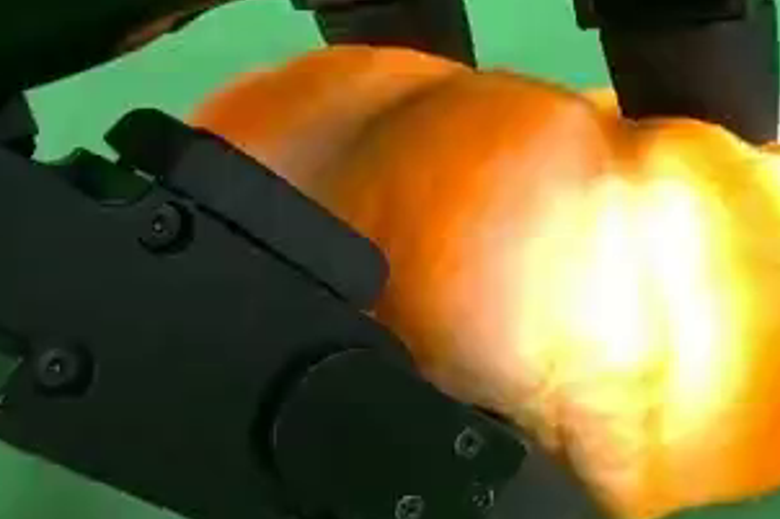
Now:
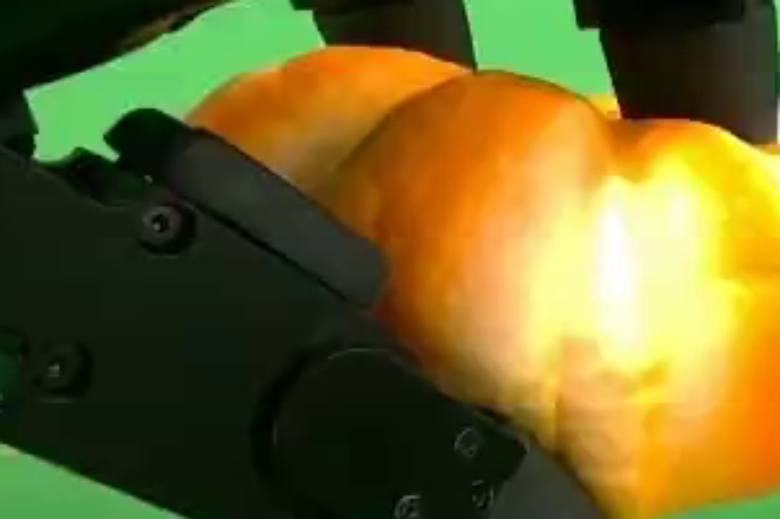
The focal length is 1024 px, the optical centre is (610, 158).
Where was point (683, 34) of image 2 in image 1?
moved
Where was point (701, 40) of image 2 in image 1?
moved
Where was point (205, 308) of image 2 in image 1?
on the gripper
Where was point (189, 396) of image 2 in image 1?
on the gripper
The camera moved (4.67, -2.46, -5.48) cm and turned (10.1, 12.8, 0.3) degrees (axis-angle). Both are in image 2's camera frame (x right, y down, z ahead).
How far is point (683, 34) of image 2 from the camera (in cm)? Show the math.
Match in image 1: it moved, so can't triangulate
Depth by eye ≈ 13.6 cm
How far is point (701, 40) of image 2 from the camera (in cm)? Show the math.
Match in image 1: it moved, so can't triangulate
Depth by eye ≈ 13.5 cm
